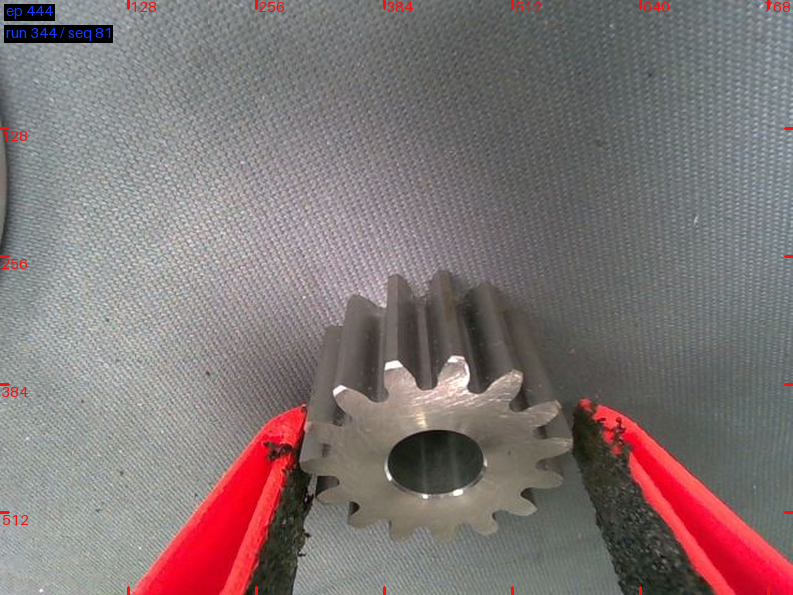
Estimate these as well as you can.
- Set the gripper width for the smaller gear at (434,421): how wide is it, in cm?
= 4.2
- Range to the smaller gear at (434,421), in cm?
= 7.1
